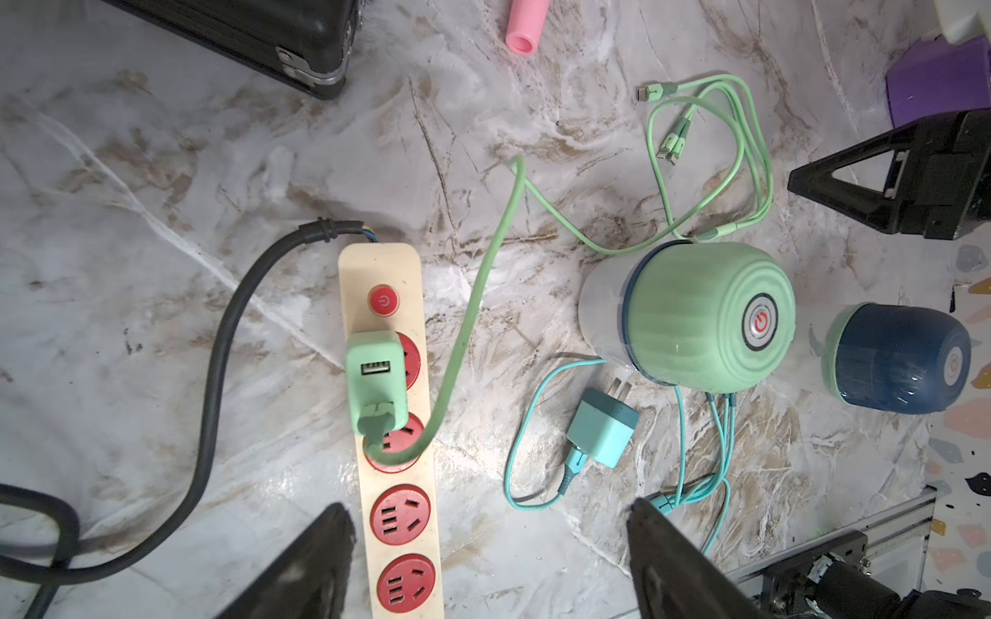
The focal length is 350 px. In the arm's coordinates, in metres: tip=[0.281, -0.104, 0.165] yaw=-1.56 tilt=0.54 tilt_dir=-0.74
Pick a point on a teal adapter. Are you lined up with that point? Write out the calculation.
Teal adapter: pixel (604, 428)
Where the gripper would land: (412, 392)
Offset right in the picture ~ 0.138 m
Offset up in the picture ~ -0.037 m
Picture right, in the arm's axes = (cos(yaw), sin(yaw)) = (cos(-1.56), sin(-1.56)) = (0.011, -1.000)
Picture up, in the arm's axes = (-sin(yaw), cos(yaw)) = (1.000, 0.011)
Move = offset right * picture right + offset up * picture up = 0.138 * (0.011, -1.000) + (-0.037) * (1.000, 0.011) = (-0.035, -0.138) m
New position = tip + move = (0.281, -0.104) + (-0.035, -0.138) = (0.246, -0.242) m
Distance to move = sqrt((-0.035)**2 + (-0.138)**2) = 0.142 m
Lined up (within 0.02 m)? 0.142 >= 0.02, so no
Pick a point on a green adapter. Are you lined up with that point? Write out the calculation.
Green adapter: pixel (376, 386)
Where the gripper would land: (412, 392)
Offset right in the picture ~ -0.023 m
Offset up in the picture ~ 0.017 m
Picture right, in the arm's axes = (cos(yaw), sin(yaw)) = (cos(-1.56), sin(-1.56)) = (0.011, -1.000)
Picture up, in the arm's axes = (-sin(yaw), cos(yaw)) = (1.000, 0.011)
Move = offset right * picture right + offset up * picture up = -0.023 * (0.011, -1.000) + 0.017 * (1.000, 0.011) = (0.017, 0.023) m
New position = tip + move = (0.281, -0.104) + (0.017, 0.023) = (0.298, -0.081) m
Distance to move = sqrt(0.017**2 + 0.023**2) = 0.029 m
Lined up (within 0.02 m)? 0.029 >= 0.02, so no
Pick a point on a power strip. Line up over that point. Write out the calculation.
Power strip: pixel (399, 536)
Where the gripper would land: (412, 392)
Offset right in the picture ~ -0.009 m
Offset up in the picture ~ -0.085 m
Picture right, in the arm's axes = (cos(yaw), sin(yaw)) = (cos(-1.56), sin(-1.56)) = (0.011, -1.000)
Picture up, in the arm's axes = (-sin(yaw), cos(yaw)) = (1.000, 0.011)
Move = offset right * picture right + offset up * picture up = -0.009 * (0.011, -1.000) + (-0.085) * (1.000, 0.011) = (-0.085, 0.008) m
New position = tip + move = (0.281, -0.104) + (-0.085, 0.008) = (0.196, -0.096) m
Distance to move = sqrt((-0.085)**2 + 0.008**2) = 0.085 m
Lined up already (within 0.02 m)? 0.085 >= 0.02, so no
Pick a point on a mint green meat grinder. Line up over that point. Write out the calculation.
Mint green meat grinder: pixel (698, 315)
Where the gripper would land: (412, 392)
Offset right in the picture ~ 0.136 m
Offset up in the picture ~ 0.045 m
Picture right, in the arm's axes = (cos(yaw), sin(yaw)) = (cos(-1.56), sin(-1.56)) = (0.011, -1.000)
Picture up, in the arm's axes = (-sin(yaw), cos(yaw)) = (1.000, 0.011)
Move = offset right * picture right + offset up * picture up = 0.136 * (0.011, -1.000) + 0.045 * (1.000, 0.011) = (0.046, -0.136) m
New position = tip + move = (0.281, -0.104) + (0.046, -0.136) = (0.327, -0.240) m
Distance to move = sqrt(0.046**2 + (-0.136)**2) = 0.144 m
Lined up already (within 0.02 m)? 0.144 >= 0.02, so no
